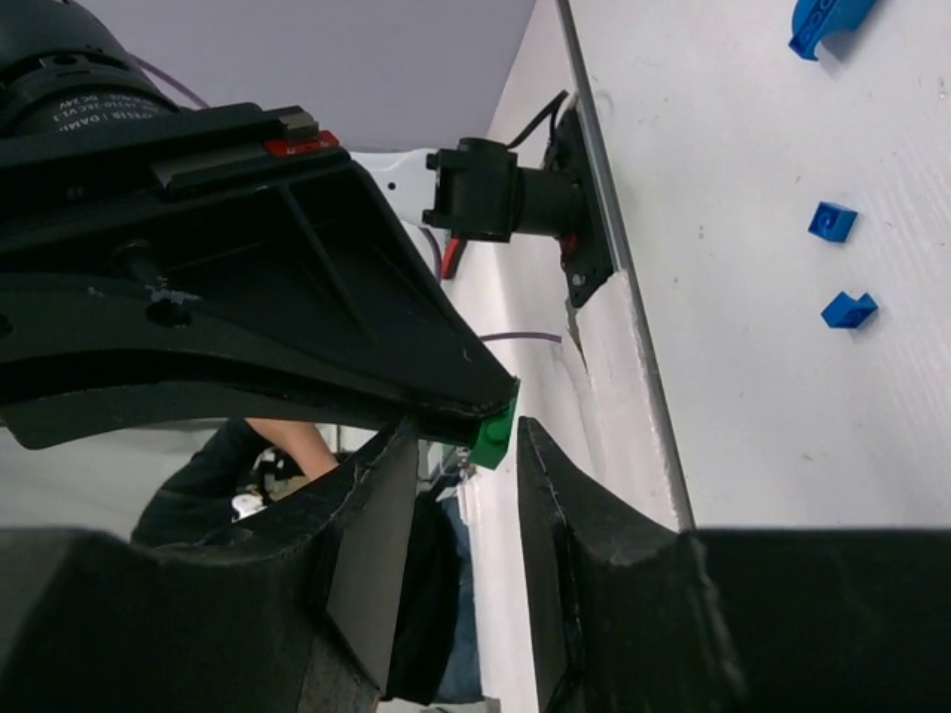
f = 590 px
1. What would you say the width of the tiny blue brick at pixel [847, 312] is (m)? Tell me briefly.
In reality, the tiny blue brick at pixel [847, 312] is 0.022 metres wide.
